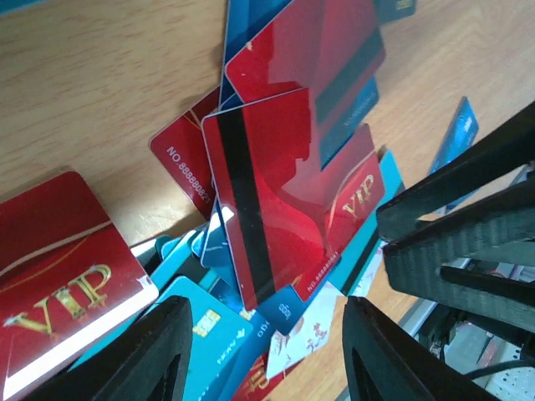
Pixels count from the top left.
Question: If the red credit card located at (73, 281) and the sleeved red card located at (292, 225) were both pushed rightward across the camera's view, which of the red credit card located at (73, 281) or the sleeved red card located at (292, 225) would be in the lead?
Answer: The sleeved red card

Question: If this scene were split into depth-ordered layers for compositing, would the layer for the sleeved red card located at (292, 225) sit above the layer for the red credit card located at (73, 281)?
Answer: No

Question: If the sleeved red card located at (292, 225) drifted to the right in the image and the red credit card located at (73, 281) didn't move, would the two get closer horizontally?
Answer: No

